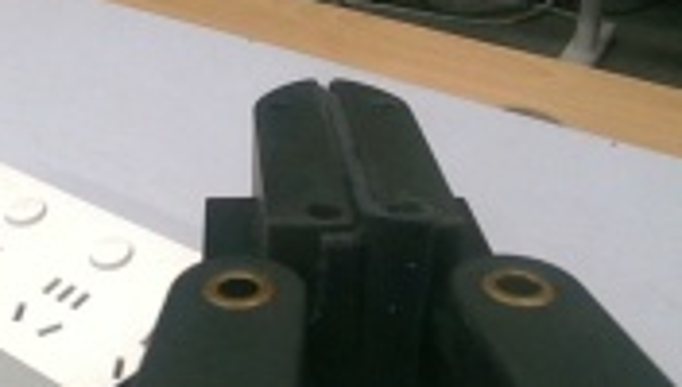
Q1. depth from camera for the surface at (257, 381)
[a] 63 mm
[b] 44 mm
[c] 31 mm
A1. a

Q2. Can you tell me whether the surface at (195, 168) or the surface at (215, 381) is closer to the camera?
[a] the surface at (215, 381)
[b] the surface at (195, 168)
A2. a

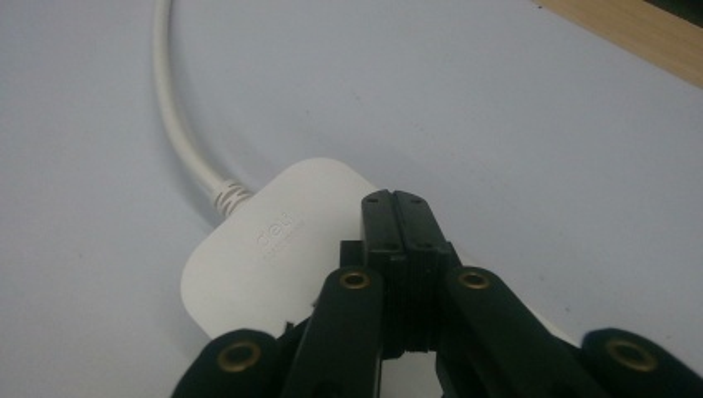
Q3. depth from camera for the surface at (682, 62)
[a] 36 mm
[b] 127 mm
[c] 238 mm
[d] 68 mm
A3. c

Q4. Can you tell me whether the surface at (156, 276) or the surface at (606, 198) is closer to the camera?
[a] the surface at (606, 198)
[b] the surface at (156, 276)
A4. b

